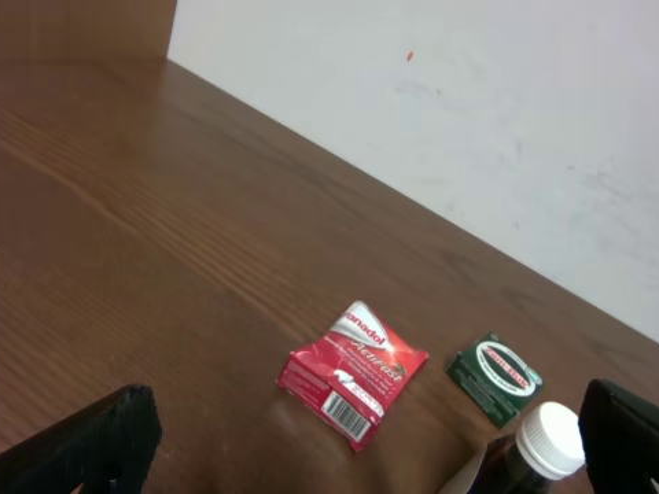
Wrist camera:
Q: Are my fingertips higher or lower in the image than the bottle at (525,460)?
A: In the image, the fingertips appear higher than the bottle at (525,460).
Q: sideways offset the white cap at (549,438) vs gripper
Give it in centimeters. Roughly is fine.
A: Probably 9 centimeters right.
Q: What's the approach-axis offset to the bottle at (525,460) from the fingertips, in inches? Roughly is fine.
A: 3 inches or so.
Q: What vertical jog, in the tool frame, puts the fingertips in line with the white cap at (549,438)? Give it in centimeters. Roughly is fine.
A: You'd move 9 centimeters down.
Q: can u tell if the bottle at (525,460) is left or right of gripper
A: From what I can see, right.
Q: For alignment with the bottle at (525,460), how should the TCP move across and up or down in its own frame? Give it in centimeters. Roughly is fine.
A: Move 8 centimeters right and 11 centimeters down.
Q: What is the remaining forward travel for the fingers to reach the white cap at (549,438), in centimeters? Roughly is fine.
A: The white cap at (549,438) is 7 centimeters ahead.
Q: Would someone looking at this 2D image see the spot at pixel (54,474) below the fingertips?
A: Yes.
